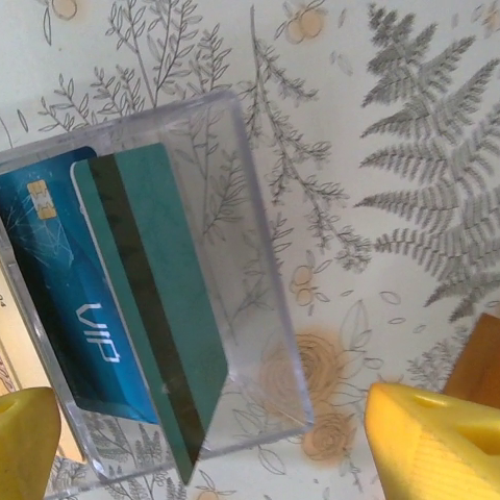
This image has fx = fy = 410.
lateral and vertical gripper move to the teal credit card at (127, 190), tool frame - Left 2.2 cm, up 4.0 cm.
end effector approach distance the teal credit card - 3.5 cm.
